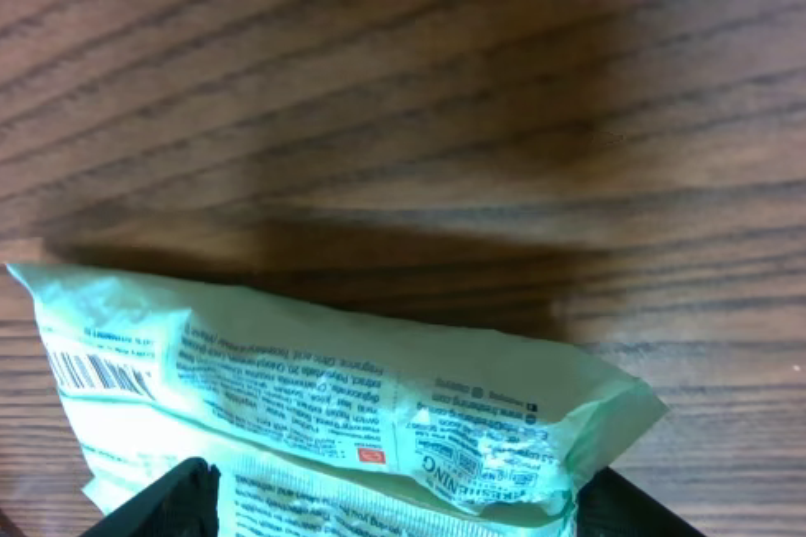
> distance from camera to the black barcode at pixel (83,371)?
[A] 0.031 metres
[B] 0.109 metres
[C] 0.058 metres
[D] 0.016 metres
[B]
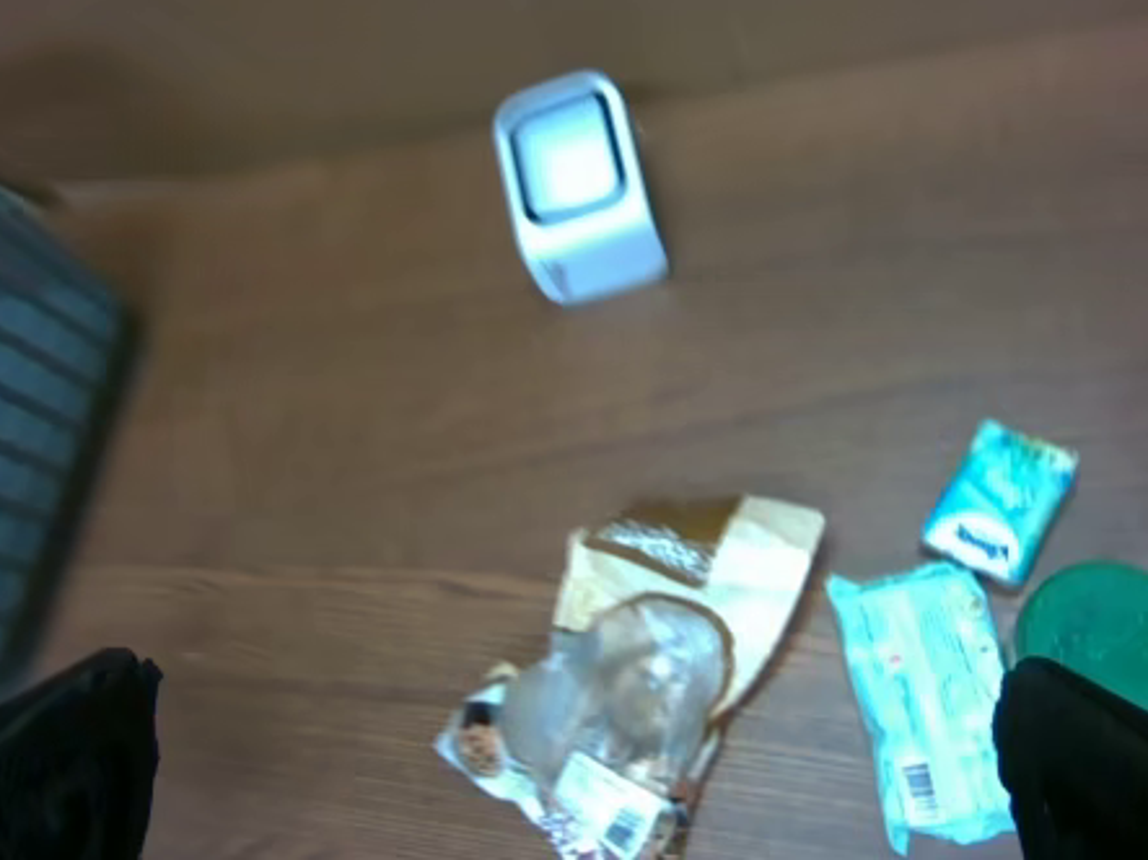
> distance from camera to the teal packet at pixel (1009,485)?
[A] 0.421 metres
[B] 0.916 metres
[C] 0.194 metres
[A]
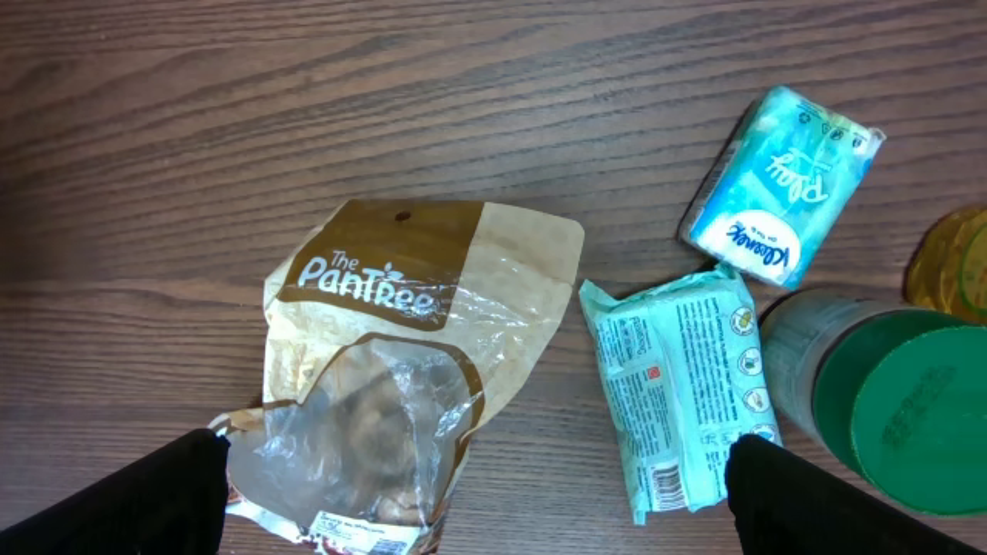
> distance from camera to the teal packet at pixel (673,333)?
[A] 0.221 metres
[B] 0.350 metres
[A]
